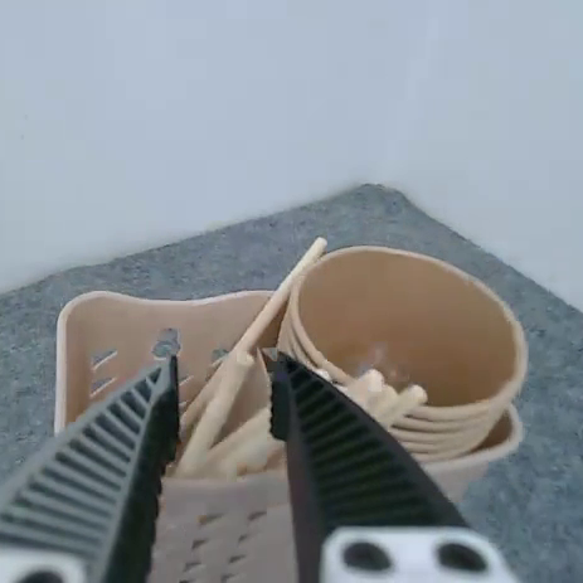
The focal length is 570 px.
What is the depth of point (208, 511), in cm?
17.0
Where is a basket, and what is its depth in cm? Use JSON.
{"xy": [81, 325], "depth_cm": 19.8}
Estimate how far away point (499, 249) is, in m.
0.596
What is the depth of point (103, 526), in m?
0.081
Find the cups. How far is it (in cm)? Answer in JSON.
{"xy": [409, 325], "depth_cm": 22.4}
